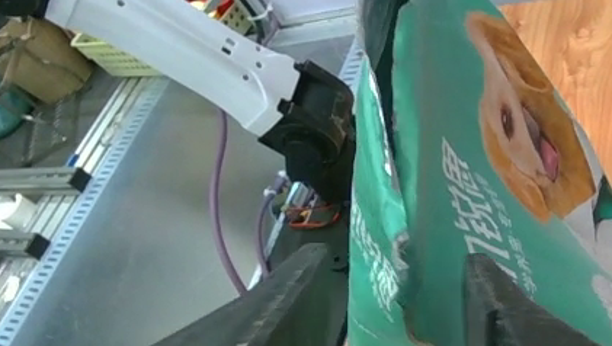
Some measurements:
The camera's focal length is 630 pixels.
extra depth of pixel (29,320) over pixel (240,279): 155 millimeters
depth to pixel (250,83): 549 millimeters
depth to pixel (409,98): 176 millimeters
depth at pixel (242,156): 818 millimeters
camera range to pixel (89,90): 3155 millimeters
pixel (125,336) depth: 725 millimeters
